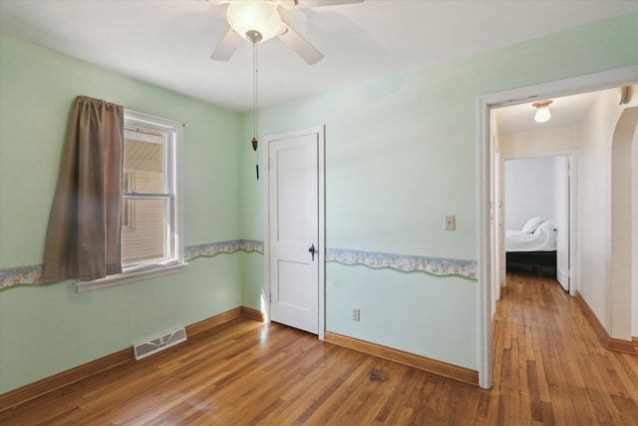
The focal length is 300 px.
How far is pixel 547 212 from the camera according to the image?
7.22m

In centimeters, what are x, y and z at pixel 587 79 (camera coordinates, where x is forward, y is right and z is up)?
(190, 173, 86)

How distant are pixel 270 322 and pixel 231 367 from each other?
972 mm

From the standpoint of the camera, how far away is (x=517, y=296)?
4.48 metres

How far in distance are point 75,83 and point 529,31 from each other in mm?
3349

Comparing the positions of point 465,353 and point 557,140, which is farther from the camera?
point 557,140

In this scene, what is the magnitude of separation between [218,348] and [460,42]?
10.8 ft

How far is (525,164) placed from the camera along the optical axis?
24.5 feet

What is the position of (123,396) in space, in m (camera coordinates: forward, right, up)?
(2.14, -1.42, -1.33)

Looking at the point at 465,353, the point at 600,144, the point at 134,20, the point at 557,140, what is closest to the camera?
the point at 134,20

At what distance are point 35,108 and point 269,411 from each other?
2711 millimetres

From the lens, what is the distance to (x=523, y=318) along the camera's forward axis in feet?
11.8

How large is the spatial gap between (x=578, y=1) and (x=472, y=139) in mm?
919

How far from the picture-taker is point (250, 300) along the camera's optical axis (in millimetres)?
3682

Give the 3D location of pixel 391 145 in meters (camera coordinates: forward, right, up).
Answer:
(2.63, 0.65, 0.61)

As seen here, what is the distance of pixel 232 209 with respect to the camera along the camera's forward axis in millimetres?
3662

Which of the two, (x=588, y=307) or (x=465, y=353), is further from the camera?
(x=588, y=307)

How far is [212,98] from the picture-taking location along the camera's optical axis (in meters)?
3.19

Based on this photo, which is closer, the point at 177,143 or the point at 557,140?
the point at 177,143

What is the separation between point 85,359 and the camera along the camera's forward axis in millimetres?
2377

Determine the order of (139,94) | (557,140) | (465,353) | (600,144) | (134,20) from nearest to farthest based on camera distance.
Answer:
1. (134,20)
2. (465,353)
3. (139,94)
4. (600,144)
5. (557,140)

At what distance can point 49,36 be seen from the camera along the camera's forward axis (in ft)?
6.57

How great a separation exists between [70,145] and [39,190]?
0.39 meters
